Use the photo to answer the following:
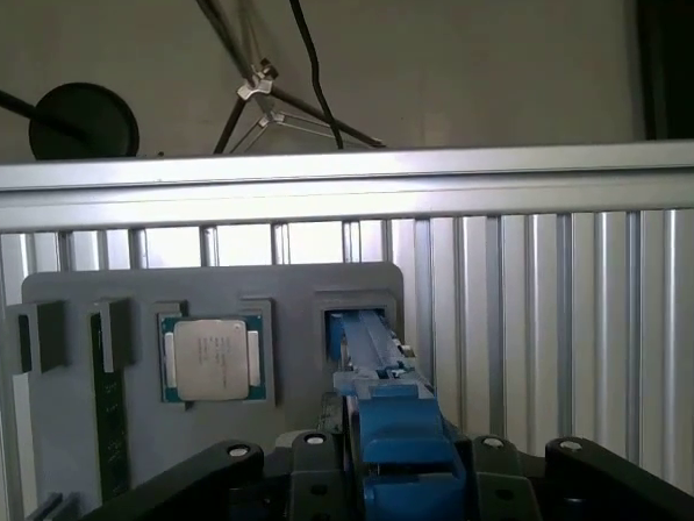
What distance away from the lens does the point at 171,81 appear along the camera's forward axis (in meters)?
1.070

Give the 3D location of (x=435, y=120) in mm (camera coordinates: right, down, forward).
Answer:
(206, -327, 1086)

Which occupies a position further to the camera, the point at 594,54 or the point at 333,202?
the point at 594,54

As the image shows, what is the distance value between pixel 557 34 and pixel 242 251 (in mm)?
1140

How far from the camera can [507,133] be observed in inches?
42.88

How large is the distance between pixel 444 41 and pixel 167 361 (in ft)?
3.512

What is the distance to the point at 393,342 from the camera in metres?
0.176

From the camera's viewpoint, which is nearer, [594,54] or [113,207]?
[113,207]

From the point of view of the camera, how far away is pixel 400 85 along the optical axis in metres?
1.084

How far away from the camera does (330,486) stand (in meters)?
0.090

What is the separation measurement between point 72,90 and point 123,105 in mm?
114

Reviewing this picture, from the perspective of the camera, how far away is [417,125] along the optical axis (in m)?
1.084

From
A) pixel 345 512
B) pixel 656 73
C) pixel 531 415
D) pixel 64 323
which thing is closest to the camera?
pixel 345 512

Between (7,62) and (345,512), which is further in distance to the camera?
(7,62)

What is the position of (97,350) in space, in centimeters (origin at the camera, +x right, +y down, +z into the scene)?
(-12.6, 4.5, 22.7)

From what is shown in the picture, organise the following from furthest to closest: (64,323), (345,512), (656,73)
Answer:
(656,73) > (64,323) > (345,512)

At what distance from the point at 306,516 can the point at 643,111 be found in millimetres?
1300

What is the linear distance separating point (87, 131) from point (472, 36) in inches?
36.00

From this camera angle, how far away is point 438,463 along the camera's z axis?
10.7 cm

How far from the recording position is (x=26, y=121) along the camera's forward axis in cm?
106.4

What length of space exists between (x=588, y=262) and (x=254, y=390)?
0.202 metres

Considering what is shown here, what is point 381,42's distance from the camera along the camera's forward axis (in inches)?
42.58

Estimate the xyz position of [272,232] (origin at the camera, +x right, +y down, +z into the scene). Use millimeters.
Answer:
(-42, -16, 258)
